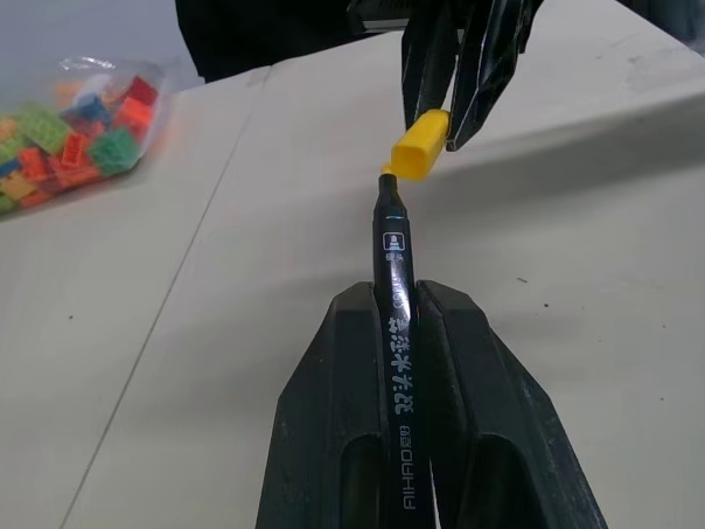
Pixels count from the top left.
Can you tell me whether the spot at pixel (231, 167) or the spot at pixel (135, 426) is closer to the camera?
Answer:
The closer one is the spot at pixel (135, 426).
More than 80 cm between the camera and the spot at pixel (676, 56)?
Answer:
Nope.
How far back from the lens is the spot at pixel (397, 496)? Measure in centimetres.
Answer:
About 7.1 cm.
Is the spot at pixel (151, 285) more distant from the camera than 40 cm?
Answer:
Nope.
